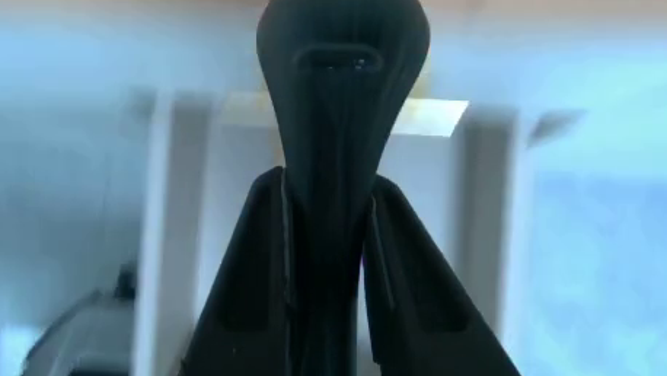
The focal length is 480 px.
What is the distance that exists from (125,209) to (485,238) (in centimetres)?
77.5

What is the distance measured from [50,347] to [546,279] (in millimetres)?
882

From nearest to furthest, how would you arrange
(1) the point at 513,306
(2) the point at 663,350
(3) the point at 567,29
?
(3) the point at 567,29 → (1) the point at 513,306 → (2) the point at 663,350

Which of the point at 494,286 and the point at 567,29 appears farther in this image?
the point at 494,286

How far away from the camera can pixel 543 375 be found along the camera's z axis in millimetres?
962

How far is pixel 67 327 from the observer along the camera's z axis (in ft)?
2.15

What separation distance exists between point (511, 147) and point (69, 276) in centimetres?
95.0

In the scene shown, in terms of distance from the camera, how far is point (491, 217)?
50.1 centimetres

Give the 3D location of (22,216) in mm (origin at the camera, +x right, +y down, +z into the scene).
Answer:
(-695, 63, 1000)

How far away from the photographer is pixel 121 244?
0.99 m

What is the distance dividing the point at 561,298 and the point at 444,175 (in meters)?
0.53

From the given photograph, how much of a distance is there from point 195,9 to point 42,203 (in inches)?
39.36

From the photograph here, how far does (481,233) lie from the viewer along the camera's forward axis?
52.6cm

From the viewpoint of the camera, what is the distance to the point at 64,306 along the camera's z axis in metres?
0.99

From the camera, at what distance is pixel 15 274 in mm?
1003

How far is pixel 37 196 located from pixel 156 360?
74.8 cm

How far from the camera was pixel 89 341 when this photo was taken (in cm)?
65.1

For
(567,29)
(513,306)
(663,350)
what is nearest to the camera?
(567,29)

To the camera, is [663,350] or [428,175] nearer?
[428,175]

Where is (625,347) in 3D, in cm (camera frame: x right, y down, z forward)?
(55.4, 30.5, 95.2)

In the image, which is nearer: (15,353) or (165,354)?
(165,354)

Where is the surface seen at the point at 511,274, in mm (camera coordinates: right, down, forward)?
(169, 83, 469)

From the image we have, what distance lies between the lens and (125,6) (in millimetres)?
198
